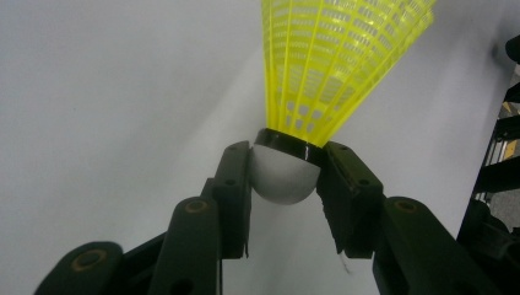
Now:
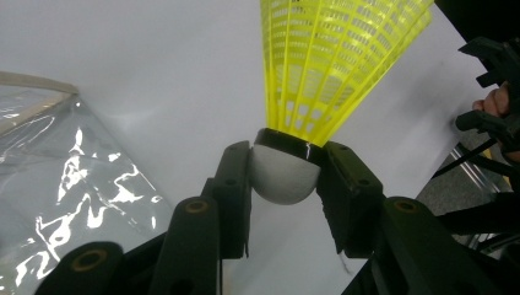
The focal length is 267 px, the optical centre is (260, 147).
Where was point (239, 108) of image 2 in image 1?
[117, 120]
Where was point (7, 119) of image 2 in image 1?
out of view
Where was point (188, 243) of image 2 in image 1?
on the gripper
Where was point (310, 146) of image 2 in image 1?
moved
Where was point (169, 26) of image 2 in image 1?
out of view
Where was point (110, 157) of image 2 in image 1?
out of view
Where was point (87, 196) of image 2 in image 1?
out of view
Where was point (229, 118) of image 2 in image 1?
[98, 147]
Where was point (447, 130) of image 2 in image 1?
[490, 67]
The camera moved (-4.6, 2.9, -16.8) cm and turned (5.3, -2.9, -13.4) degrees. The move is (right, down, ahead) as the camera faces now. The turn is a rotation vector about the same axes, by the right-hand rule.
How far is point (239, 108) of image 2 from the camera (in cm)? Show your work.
In image 1: (117, 120)
Lens distortion: small
With the camera's turn undone = (117, 120) rotated by (-5.3, 2.9, 13.4) degrees = (142, 115)
Parallax in x = 142 − 239 = -97 px
Pixels from centre = 142 − 260 = -118 px
Depth = (focal length × move right − pixels from centre × move ahead) / parallax = (267 × (-4.6) − (-118) × (-16.8)) / (-97) = (-1228.2 − 1982.4) / (-97) = -3210.6 / (-97) = 33.1 cm
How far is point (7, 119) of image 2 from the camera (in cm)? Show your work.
In image 1: out of view, so can't triangulate
Depth by eye ≈ 25.1 cm
